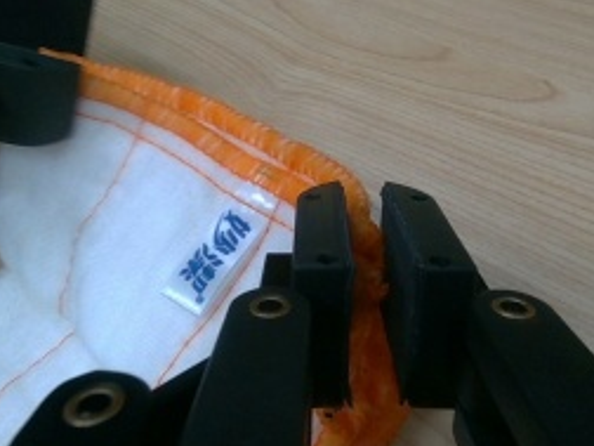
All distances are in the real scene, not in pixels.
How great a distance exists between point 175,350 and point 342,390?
1.63 inches

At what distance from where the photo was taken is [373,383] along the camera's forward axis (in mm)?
92

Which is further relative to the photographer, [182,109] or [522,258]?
[522,258]

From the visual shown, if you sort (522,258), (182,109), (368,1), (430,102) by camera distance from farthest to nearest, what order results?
(368,1) → (430,102) → (522,258) → (182,109)

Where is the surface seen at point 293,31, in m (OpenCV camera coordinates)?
(-0.001, -0.082, 0.218)

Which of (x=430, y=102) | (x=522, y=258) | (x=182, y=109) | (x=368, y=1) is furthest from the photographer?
(x=368, y=1)

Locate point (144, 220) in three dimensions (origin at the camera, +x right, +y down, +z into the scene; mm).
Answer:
(-36, -1, 124)

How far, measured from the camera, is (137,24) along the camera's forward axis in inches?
9.53

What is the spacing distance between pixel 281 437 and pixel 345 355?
1.03 inches

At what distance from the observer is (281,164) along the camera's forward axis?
0.110 meters

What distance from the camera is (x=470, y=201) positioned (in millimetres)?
160

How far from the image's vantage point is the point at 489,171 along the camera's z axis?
0.538ft

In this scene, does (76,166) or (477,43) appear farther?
(477,43)

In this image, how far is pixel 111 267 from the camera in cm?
13.0

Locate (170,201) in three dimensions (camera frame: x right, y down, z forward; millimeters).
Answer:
(-28, -5, 117)

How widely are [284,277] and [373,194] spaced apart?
90mm

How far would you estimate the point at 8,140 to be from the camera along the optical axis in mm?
127

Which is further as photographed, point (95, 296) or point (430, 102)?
point (430, 102)

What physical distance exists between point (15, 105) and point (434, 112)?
0.429 feet

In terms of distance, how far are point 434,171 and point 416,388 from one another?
10.4 cm

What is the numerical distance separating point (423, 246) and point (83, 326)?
0.096m

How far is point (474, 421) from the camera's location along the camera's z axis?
7.0 cm

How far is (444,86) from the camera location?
0.611ft
